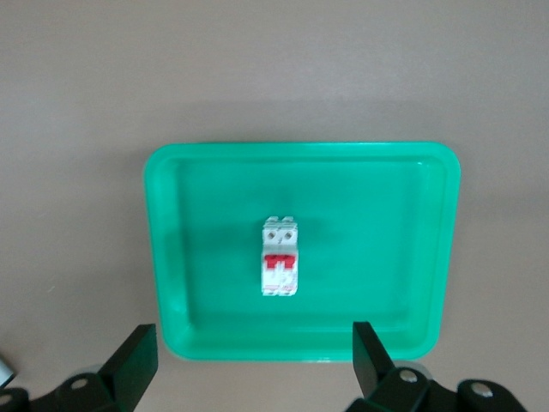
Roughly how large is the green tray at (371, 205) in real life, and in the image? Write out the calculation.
Actual span ≈ 33.1 cm
Edges: (153, 251), (449, 251)
Span in pixels = 449 - 153 = 296 px
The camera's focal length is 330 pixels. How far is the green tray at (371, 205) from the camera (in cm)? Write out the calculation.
Distance from the camera = focal length * actual span / span in pixels = 330 * 33.1 / 296 = 36.9 cm
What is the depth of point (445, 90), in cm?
34.6
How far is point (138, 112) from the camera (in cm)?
35.8
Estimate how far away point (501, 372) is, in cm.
43.7
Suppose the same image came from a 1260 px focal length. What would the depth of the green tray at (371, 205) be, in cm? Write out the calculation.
Distance from the camera = focal length * actual span / span in pixels = 1260 * 33.1 / 296 = 140.9 cm
